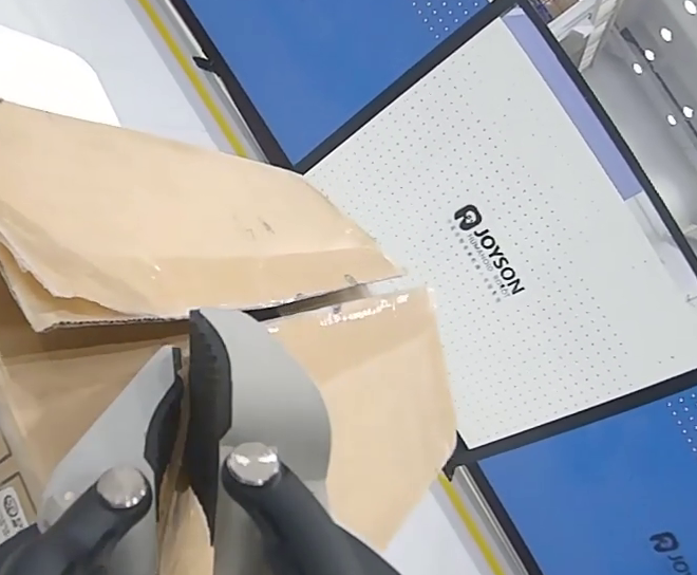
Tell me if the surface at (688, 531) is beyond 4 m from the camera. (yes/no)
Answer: no
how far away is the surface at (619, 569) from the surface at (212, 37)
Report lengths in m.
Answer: 2.95
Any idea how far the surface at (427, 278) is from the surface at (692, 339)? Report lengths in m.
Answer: 0.95
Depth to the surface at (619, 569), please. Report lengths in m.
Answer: 2.34
